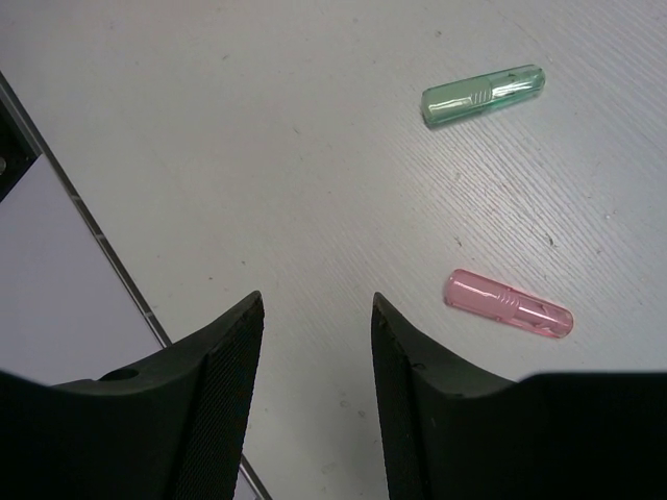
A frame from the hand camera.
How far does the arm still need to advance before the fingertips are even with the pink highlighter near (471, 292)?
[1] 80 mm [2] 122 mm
[1] 80 mm
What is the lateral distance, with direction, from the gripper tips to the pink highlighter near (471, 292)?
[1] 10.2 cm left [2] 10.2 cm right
[2] 10.2 cm right
